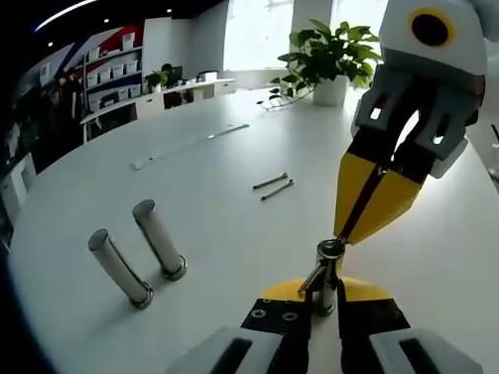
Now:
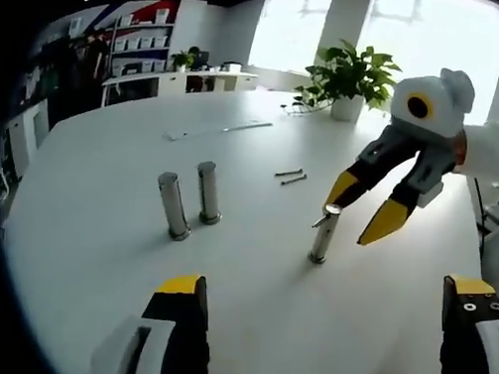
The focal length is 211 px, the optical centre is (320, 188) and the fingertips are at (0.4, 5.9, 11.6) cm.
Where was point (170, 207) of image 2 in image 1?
[114, 272]
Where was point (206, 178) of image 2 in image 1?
[147, 223]
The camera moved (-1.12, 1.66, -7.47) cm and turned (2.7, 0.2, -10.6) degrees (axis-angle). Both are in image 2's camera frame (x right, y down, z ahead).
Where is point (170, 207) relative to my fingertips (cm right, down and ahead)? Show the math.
Same point in image 1: (114, 272)
Lens distortion: too large to triangulate
Estimated depth ≈ 15.2 cm
Right of the camera ≈ -13.4 cm
Down from the camera ≈ 1.7 cm
Offset = (right, down, depth) − fingertips = (-13.4, 1.7, 15.2) − (0.4, 5.9, 11.6) = (-13.8, -4.2, 3.6) cm
Between the fingers? no
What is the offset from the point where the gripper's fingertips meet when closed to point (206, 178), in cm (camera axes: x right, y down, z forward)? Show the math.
Same point in image 1: (147, 223)
Lens distortion: too large to triangulate
Estimated depth ≈ 17.5 cm
Right of the camera ≈ -10.6 cm
Down from the camera ≈ -0.9 cm
Offset = (right, down, depth) − fingertips = (-10.6, -0.9, 17.5) − (0.4, 5.9, 11.6) = (-11.0, -6.8, 5.9) cm
Between the fingers? no
